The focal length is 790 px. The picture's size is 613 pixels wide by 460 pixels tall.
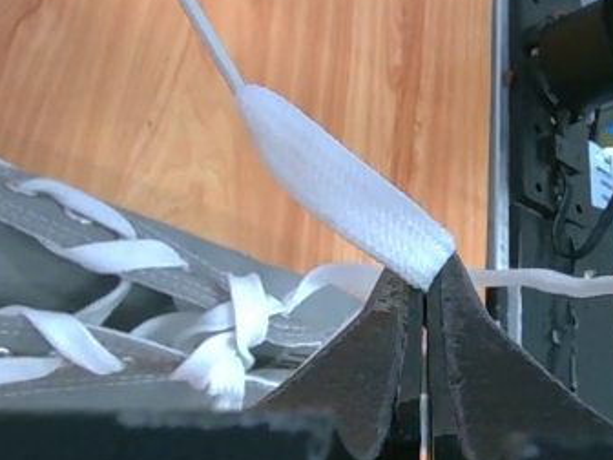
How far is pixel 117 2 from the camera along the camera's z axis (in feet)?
1.061

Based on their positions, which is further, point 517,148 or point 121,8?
point 517,148

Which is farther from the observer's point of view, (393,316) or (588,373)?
(588,373)

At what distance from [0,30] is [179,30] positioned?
0.236ft

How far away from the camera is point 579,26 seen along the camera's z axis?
1.473 feet

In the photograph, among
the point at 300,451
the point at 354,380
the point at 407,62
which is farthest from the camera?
the point at 407,62

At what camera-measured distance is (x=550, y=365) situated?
17.01 inches

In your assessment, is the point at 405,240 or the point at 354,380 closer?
the point at 354,380

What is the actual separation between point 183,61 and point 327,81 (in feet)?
0.252

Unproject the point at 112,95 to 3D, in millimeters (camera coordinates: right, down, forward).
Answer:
(-73, -51, 312)

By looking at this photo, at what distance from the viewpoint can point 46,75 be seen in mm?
299

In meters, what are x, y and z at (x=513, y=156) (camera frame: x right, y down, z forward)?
(0.122, -0.043, 0.452)

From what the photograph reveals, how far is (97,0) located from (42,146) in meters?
0.066

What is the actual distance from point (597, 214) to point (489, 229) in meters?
0.107

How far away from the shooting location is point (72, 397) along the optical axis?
233 mm

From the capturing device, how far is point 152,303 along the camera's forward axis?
23.8 centimetres

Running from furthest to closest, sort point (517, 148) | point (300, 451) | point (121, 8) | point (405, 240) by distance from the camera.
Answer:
point (517, 148) → point (121, 8) → point (405, 240) → point (300, 451)

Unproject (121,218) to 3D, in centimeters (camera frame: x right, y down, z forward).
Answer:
(-5.3, -0.4, 24.2)

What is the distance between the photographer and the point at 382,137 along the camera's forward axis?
1.296 feet

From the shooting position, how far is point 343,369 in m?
0.090

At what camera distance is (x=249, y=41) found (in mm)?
359

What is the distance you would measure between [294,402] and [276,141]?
45mm
